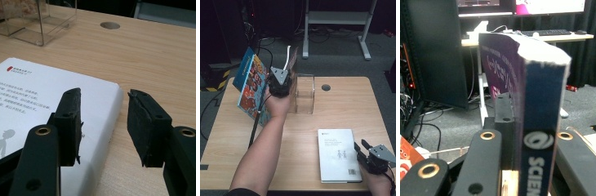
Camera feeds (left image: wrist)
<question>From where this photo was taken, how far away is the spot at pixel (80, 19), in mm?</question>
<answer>Approximately 461 mm</answer>
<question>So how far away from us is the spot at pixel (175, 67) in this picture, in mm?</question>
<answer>Approximately 313 mm</answer>
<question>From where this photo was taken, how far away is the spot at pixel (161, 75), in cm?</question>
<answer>Approximately 29.0 cm</answer>
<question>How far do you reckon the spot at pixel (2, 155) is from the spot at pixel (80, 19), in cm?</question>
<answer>Approximately 42.0 cm</answer>
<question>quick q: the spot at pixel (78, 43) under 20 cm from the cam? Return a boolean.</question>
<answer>False</answer>
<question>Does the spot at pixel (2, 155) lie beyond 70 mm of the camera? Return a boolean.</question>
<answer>True</answer>
